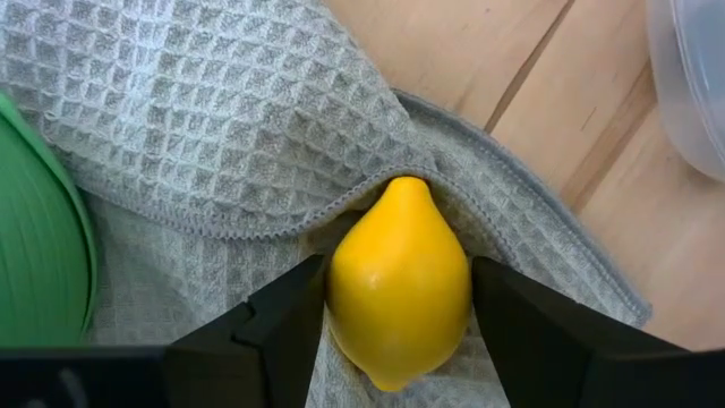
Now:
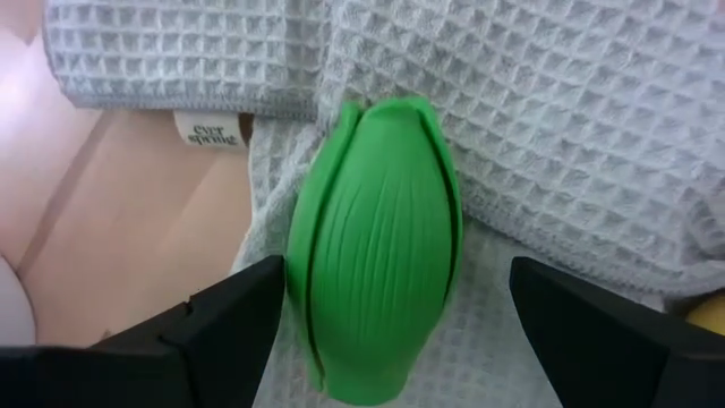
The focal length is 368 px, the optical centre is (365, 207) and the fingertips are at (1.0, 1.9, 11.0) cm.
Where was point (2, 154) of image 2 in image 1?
out of view
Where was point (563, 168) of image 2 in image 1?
[164, 135]
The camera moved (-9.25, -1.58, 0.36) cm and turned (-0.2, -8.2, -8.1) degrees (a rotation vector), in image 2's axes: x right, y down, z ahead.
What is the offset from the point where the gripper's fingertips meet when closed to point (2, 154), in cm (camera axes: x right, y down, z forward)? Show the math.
Match in image 1: out of view, so can't triangulate
Estimated depth ≈ 16.1 cm
Right of the camera ≈ -16.1 cm
Down from the camera ≈ -2.3 cm
From the fingertips = (right, down, depth) - fingertips = (-16.1, -2.3, 16.1) - (1.0, 1.9, 11.0) = (-17.1, -4.2, 5.1) cm
Would closing now pinch that exact spot? no
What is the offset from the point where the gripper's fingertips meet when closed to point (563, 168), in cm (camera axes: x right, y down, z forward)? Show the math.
Match in image 1: (164, 135)
Lens distortion: small
Corrected for the turn = (164, 135) rotated by (0.2, 8.2, 8.1) degrees = (239, 116)
Disparity in x = 239 - 563 = -324 px
Pixels from centre = 239 - 365 = -126 px
Depth = (focal length × move right - pixels from centre × move ahead) / disparity = (368 × (-9.25) - (-126) × 0.36) / (-324) = (-3404 - (-45.36)) / (-324) = -3358.64 / (-324) = 10.4 cm
Right of the camera = (x - centre x) × depth / focal length = (563 - 365) × 10.4 / 368 = 5.6 cm
Down from the camera = (y - centre y) × depth / focal length = (168 - 207) × 10.4 / 368 = -1.1 cm
From the fingertips = (right, down, depth) - fingertips = (5.6, -1.1, 10.4) - (1.0, 1.9, 11.0) = (4.6, -3.0, -0.6) cm
Would closing now pinch that exact spot? no
